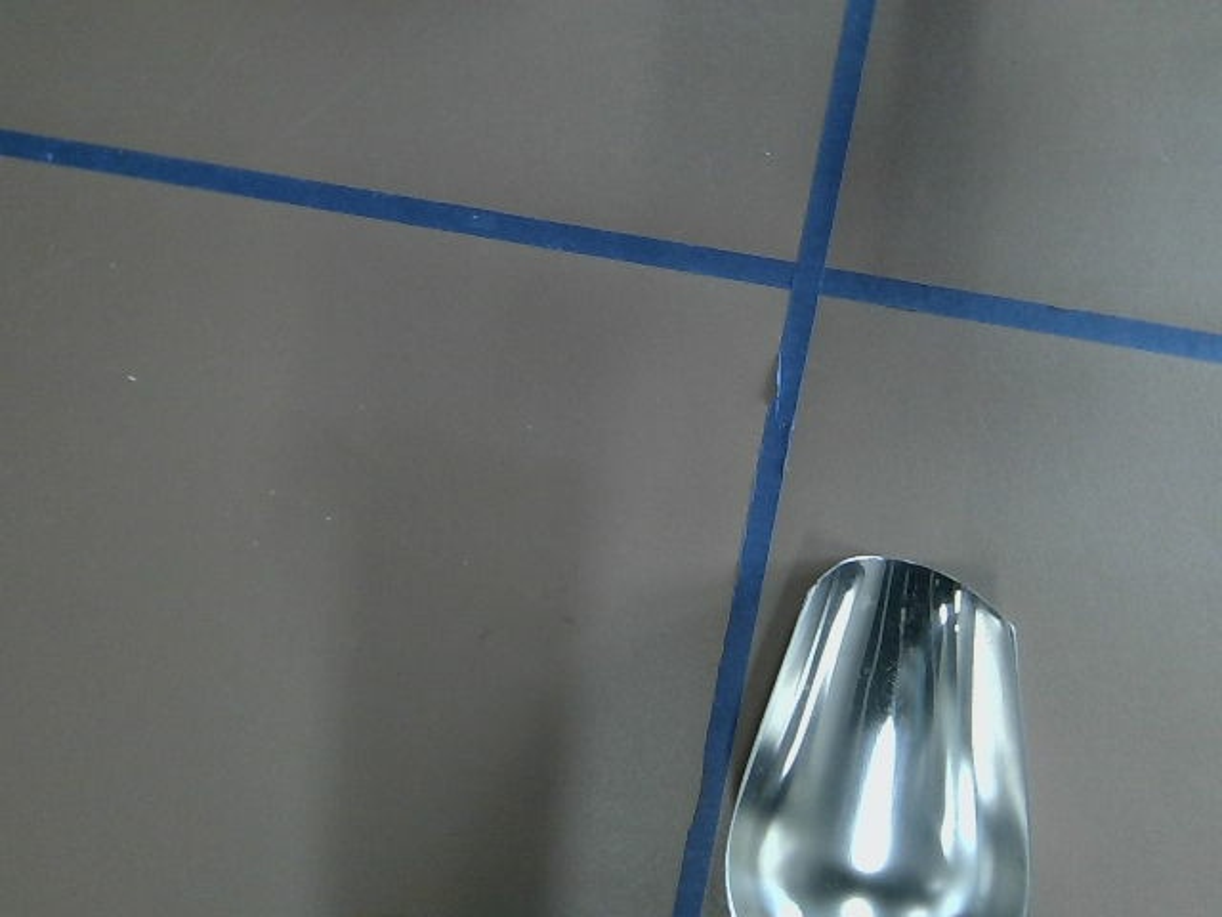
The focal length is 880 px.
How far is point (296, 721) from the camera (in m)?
0.332
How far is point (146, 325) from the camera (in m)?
0.331
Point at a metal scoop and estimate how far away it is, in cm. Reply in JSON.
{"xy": [883, 746], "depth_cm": 30.7}
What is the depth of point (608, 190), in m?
0.320
